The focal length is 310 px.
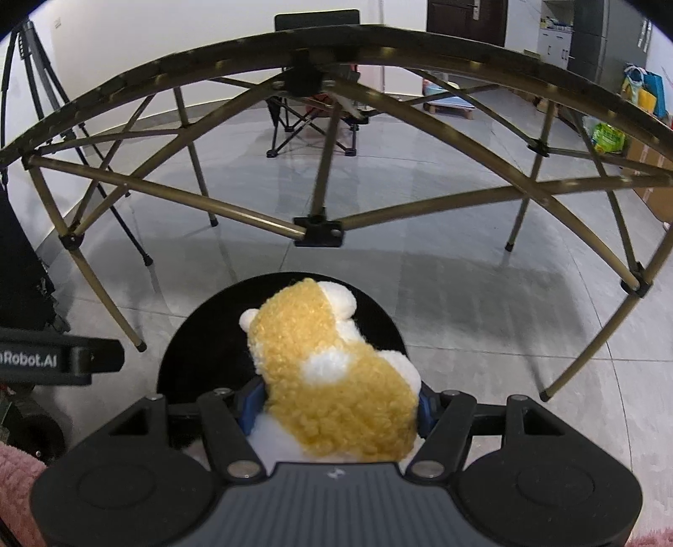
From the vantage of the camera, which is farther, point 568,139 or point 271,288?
point 568,139

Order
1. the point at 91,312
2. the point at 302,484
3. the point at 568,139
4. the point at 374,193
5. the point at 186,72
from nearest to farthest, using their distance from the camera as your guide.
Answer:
the point at 302,484
the point at 186,72
the point at 91,312
the point at 374,193
the point at 568,139

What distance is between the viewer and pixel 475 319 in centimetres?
59.7

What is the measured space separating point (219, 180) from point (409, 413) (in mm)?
1114

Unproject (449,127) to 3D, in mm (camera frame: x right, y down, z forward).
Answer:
(78, -125, 185)

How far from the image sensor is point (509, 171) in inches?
7.75

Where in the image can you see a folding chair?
[311, 114]

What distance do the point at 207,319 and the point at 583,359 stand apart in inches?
20.26

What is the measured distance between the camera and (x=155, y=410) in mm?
75

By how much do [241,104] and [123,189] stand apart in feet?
0.59

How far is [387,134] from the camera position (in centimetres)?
123.7

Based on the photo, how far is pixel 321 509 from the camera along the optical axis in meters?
0.04

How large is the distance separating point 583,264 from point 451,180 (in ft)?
1.70

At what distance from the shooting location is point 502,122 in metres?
0.47

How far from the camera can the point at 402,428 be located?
0.10m

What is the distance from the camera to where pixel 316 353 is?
0.364ft

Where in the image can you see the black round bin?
[189,358]

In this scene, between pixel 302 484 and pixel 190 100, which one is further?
pixel 190 100

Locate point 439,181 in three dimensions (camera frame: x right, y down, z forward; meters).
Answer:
(0.339, -0.410, 0.951)
